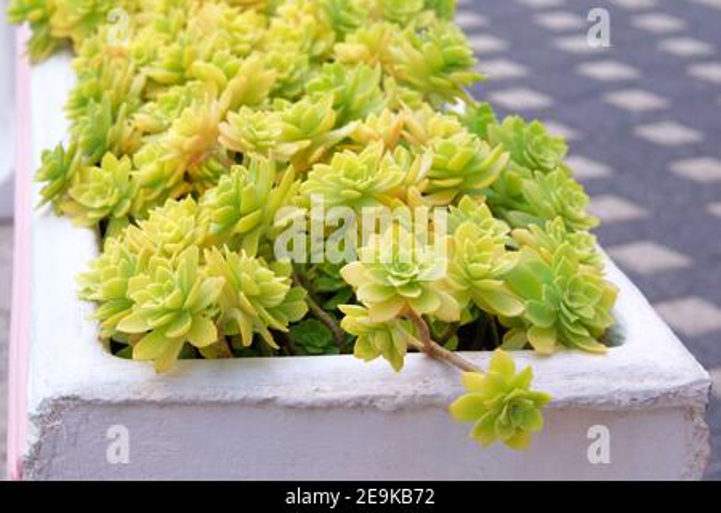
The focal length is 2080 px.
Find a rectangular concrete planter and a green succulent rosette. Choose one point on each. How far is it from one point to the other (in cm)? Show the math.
Rectangular concrete planter: at (322, 395), depth: about 106.3 cm
Green succulent rosette: at (172, 308), depth: about 105.8 cm
Gap in the image plane: about 8.8 cm
Depth gap = 106.3 - 105.8 = 0.5 cm
Straight-line distance = sqrt(gap in the image plane^2 + depth gap^2) = sqrt(8.8^2 + 0.5^2) = 8.8 cm
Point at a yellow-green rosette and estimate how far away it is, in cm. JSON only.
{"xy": [500, 404], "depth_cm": 104.6}
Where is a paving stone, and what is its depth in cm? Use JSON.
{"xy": [648, 257], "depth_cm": 204.8}
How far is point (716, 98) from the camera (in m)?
2.505
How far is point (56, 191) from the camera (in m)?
1.248
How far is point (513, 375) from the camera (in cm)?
104.5
